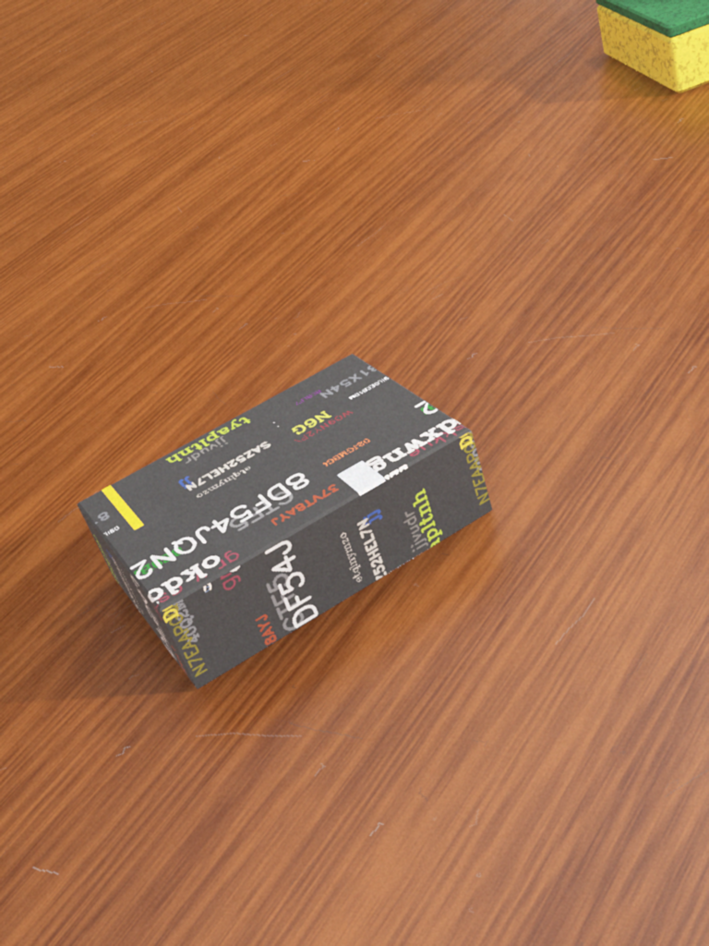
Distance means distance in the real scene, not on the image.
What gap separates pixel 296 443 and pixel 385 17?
54.3cm

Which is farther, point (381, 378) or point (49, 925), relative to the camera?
point (381, 378)

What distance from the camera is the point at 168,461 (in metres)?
0.400

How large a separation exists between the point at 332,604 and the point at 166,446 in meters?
0.129

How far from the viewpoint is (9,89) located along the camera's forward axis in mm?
962

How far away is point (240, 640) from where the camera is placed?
35.7 centimetres

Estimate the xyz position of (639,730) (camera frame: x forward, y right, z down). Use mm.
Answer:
(303, 68, 61)

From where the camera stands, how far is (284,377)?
488 millimetres

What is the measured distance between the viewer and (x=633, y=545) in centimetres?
35.6

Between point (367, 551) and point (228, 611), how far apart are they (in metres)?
0.045

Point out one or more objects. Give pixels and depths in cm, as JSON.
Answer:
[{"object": "box", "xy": [285, 513], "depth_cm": 35.9}]

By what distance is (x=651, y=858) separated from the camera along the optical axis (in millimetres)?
274

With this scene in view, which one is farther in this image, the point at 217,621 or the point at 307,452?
the point at 307,452

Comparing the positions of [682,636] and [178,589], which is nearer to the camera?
[682,636]

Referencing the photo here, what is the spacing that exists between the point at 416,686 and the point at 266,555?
0.055 meters

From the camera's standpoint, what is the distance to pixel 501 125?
24.96 inches

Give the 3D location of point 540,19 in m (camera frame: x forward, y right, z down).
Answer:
(0.750, 0.110, -0.268)

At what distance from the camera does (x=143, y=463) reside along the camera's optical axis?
0.465 meters
